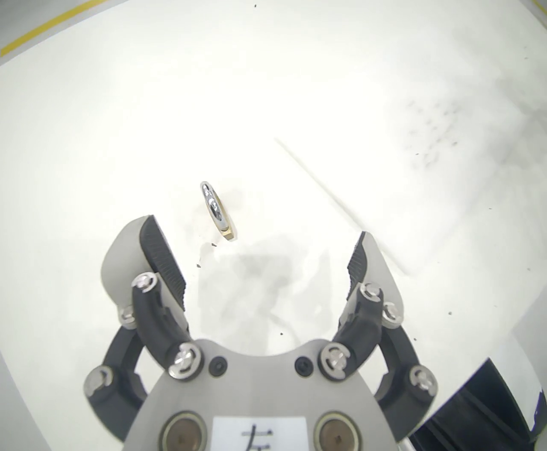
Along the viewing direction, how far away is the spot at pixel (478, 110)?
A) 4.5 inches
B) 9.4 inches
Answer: B) 9.4 inches
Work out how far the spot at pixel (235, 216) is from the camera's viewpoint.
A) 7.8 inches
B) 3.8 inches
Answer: A) 7.8 inches
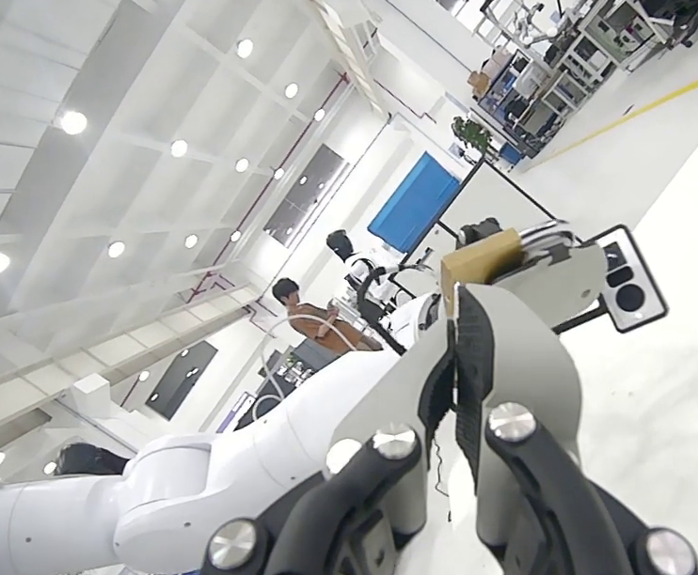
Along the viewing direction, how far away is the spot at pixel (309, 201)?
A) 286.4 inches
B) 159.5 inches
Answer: A) 286.4 inches
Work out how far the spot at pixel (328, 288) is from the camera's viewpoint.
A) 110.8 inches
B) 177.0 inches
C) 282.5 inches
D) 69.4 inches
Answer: C) 282.5 inches
